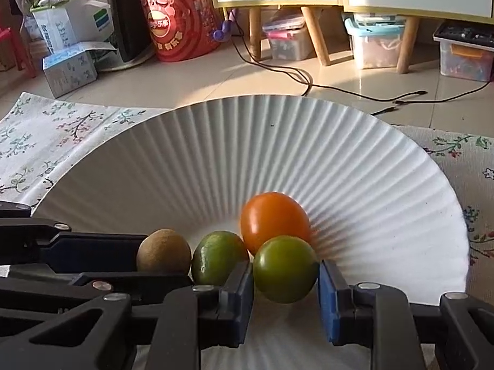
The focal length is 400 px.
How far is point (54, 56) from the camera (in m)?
1.247
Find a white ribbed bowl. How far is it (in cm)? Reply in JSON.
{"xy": [382, 208], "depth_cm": 18.1}
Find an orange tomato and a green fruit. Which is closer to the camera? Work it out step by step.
Orange tomato: at (271, 215), depth ~ 17.3 cm
Green fruit: at (286, 261), depth ~ 13.5 cm
Compare the depths: 13.5 < 17.3
Answer: green fruit
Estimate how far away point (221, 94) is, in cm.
104.1
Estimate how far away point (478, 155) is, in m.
0.228
